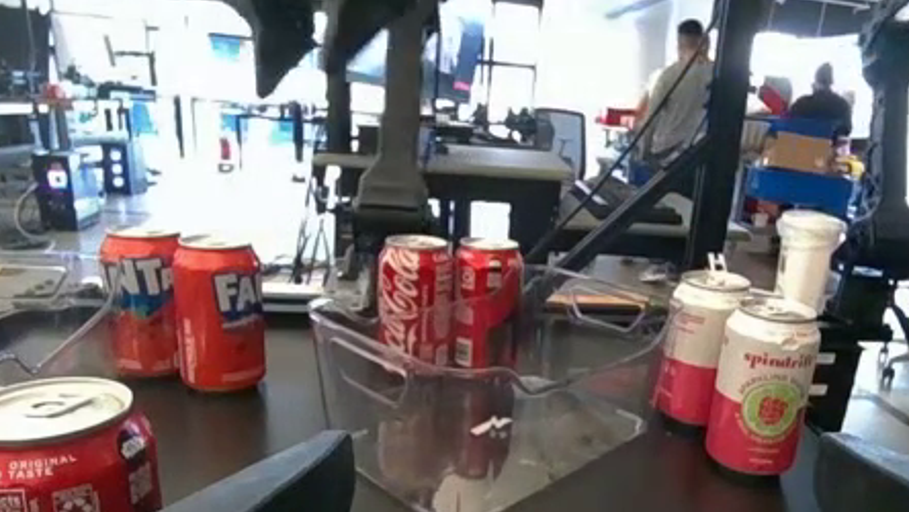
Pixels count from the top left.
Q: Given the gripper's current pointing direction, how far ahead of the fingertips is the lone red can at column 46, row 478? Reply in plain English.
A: Depth-wise, along the approach, the lone red can at column 46, row 478 lies in front of the fingers by 97 mm.
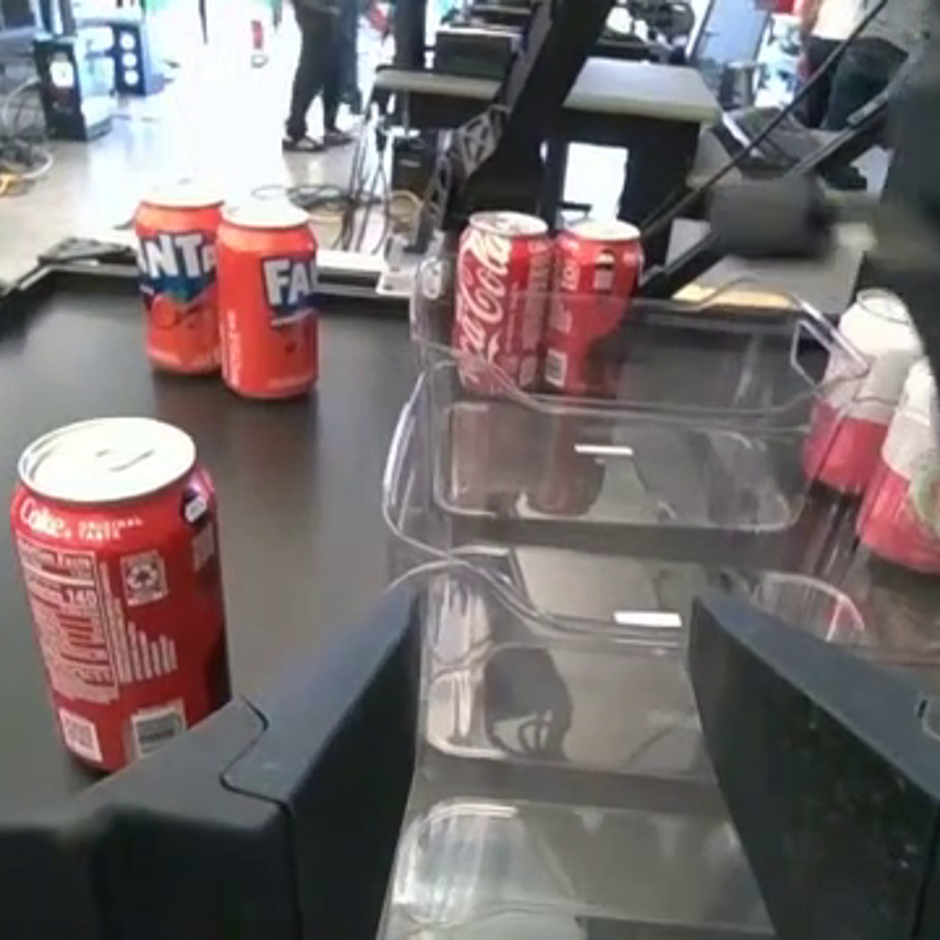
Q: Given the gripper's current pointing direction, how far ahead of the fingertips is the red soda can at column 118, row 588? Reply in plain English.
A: Depth-wise, along the approach, the red soda can at column 118, row 588 lies in front of the fingers by 148 mm.
